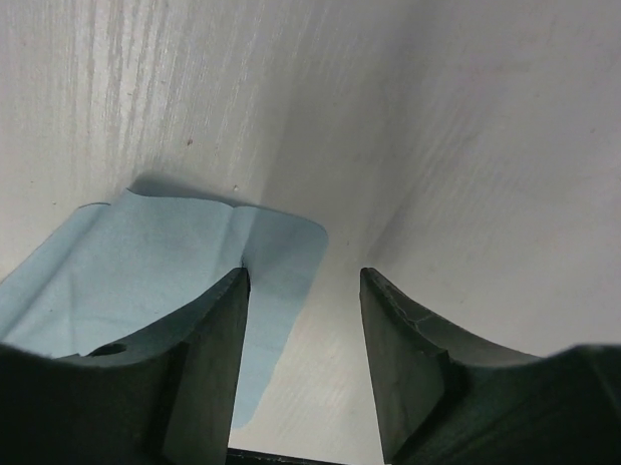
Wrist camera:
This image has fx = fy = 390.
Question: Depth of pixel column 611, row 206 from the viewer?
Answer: 145 millimeters.

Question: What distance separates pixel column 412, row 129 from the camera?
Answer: 125 millimeters.

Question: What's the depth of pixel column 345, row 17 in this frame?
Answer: 107 millimeters.

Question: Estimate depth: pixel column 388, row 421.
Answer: 100 millimeters.

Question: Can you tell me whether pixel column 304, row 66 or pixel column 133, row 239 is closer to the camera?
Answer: Pixel column 304, row 66.

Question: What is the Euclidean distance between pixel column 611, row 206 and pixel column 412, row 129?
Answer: 85 millimeters.

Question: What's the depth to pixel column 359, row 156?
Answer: 129 millimeters.

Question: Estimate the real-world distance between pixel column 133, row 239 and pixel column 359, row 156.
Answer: 86 millimeters.

